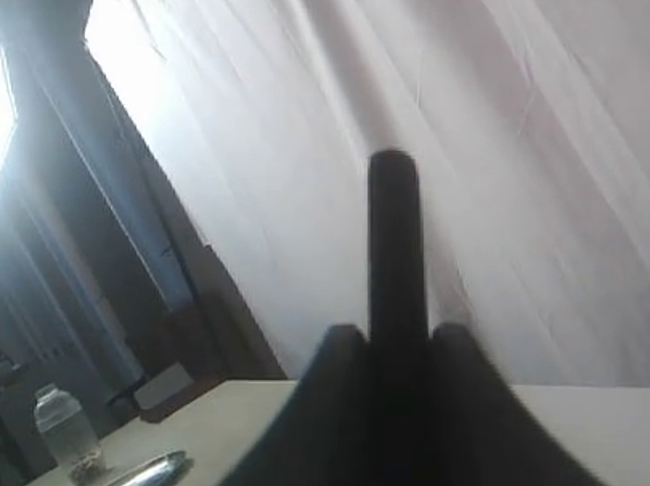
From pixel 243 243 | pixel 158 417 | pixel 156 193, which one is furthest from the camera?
pixel 156 193

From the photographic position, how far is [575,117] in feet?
2.362

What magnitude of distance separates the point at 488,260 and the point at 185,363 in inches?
84.72

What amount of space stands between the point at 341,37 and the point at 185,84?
2.394ft

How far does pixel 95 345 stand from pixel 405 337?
3851mm

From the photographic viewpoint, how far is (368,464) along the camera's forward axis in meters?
0.106

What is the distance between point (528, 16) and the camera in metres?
0.707

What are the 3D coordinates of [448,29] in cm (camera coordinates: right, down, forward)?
(13.1, -22.7, 81.9)

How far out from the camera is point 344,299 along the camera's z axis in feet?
4.831

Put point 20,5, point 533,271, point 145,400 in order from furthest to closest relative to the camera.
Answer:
point 20,5, point 145,400, point 533,271

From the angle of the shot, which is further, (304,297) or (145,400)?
(145,400)

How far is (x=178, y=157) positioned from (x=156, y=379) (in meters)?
1.414

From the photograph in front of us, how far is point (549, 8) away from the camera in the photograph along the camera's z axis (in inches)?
26.70

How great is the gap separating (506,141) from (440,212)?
0.208 meters

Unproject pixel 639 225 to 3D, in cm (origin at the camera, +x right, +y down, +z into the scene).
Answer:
(29.2, -1.6, 71.8)

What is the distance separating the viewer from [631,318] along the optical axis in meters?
0.795

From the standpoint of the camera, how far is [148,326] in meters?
3.406

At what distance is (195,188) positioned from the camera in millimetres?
2014

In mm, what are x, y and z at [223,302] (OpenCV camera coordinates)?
(-287, 168, 2315)

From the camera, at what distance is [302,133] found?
4.194 feet

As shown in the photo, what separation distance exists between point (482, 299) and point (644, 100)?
44.3 cm

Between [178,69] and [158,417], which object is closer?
[178,69]

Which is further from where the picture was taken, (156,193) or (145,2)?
(156,193)
